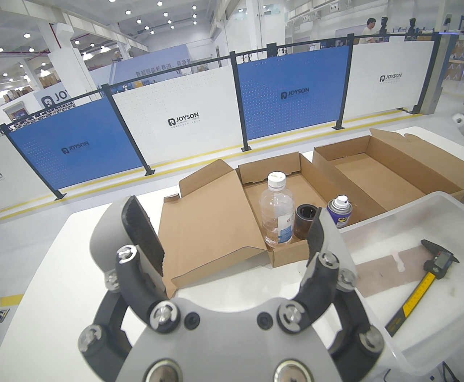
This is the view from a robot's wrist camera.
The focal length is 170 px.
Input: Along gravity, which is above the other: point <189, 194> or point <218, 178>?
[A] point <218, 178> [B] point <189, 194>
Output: A
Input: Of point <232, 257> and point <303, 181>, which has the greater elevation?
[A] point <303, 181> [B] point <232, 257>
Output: B
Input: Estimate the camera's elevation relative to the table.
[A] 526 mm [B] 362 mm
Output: B
